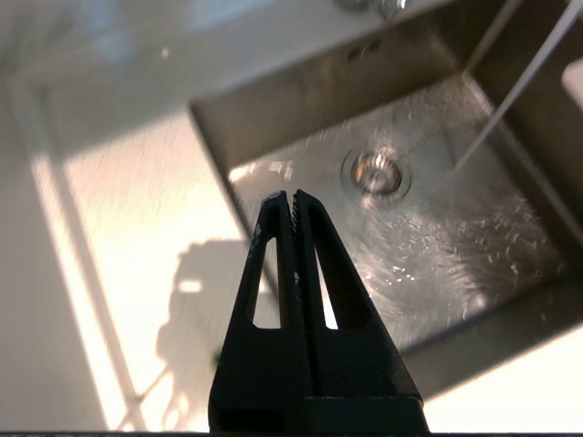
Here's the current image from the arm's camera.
The sink at pixel <321, 178> is at a depth of 686 millimeters.
The spot at <188, 312> appears at a camera distance of 348 millimeters.
The spot at <214, 79> sits 422 millimeters from the camera.
The depth of the spot at <186, 277> is 358 millimeters.
The z-distance from the camera to the spot at <249, 124> is 543 millimeters.
The camera depth at the spot at <246, 45> is 438 millimeters.
From the look of it, the spot at <175, 249> is 365 millimeters from the camera.
